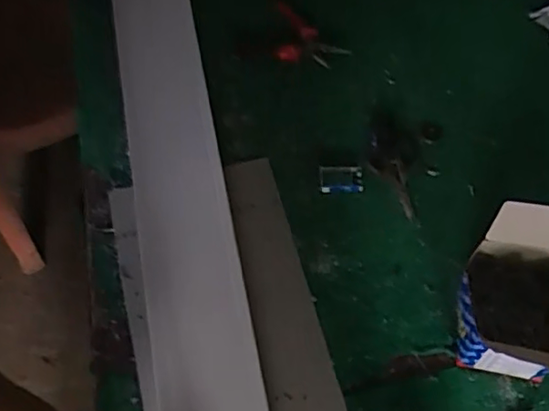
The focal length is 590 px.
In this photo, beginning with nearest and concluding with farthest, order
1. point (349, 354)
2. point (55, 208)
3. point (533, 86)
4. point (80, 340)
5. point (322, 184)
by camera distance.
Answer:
point (349, 354) → point (322, 184) → point (533, 86) → point (55, 208) → point (80, 340)

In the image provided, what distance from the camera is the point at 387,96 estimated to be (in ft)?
2.579

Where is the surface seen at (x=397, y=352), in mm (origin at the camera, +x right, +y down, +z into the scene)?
(134, 160, 630)

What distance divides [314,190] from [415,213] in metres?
0.127

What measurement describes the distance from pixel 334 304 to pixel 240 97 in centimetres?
30.3

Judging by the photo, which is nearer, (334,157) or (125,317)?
(125,317)

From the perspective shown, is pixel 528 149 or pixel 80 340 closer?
pixel 528 149

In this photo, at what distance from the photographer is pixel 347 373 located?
24.74 inches

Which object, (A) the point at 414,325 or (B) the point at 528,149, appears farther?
(B) the point at 528,149

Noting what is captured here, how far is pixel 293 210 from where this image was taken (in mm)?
710

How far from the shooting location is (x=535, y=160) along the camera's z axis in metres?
0.755

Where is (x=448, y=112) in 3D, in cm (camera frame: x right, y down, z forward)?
(23.3, -12.5, 78.8)

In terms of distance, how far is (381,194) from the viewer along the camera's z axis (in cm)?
73.1

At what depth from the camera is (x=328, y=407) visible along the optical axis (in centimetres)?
59.2

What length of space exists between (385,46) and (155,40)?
325 millimetres

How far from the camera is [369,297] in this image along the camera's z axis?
0.662 meters

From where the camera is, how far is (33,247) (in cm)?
136.5

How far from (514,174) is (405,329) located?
0.868 ft

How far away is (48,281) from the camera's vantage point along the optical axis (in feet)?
4.553

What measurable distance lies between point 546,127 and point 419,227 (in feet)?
0.842

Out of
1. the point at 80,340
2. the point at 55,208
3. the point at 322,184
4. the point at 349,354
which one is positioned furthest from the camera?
the point at 80,340

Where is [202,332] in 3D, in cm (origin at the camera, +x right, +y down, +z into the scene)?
(-7.2, 12.8, 60.2)

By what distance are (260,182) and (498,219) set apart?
284mm
